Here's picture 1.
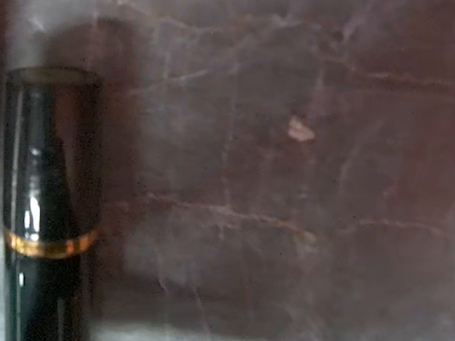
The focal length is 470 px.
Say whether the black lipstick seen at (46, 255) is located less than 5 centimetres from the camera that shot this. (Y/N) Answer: N
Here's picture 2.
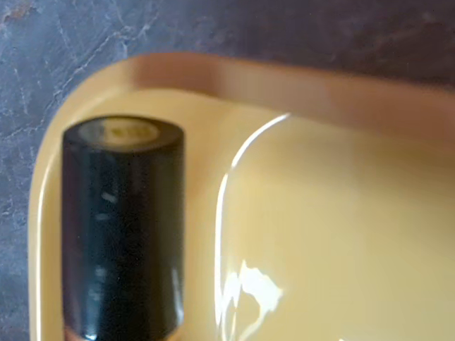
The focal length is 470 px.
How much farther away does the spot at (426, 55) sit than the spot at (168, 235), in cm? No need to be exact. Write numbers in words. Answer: five centimetres
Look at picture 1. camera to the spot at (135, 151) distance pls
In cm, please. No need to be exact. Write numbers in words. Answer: eleven centimetres
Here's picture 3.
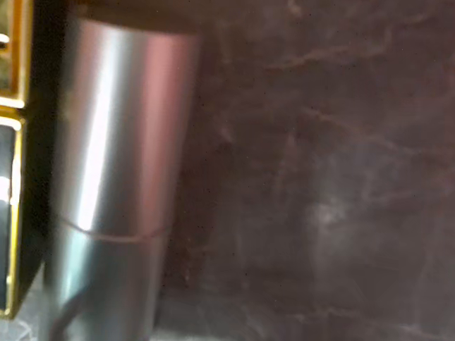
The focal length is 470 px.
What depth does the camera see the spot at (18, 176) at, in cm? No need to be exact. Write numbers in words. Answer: seven centimetres
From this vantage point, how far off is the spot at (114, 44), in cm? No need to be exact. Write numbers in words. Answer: seven centimetres
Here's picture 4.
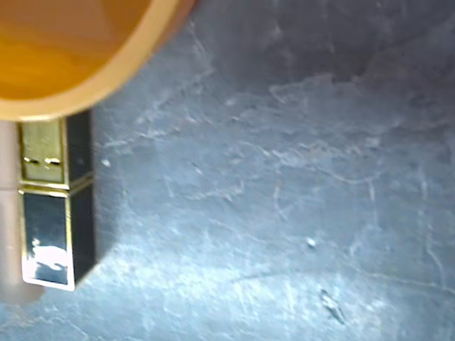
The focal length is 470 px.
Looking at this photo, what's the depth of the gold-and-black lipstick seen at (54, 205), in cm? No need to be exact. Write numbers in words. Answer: eighteen centimetres
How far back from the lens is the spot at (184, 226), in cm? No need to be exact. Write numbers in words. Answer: nineteen centimetres
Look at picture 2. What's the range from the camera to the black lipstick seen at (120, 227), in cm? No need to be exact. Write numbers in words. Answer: seven centimetres
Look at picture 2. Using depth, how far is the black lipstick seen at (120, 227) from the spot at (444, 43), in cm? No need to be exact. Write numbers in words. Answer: nine centimetres
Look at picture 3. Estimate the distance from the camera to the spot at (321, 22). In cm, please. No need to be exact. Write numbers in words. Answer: nine centimetres
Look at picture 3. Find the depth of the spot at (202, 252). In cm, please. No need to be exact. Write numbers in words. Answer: eleven centimetres
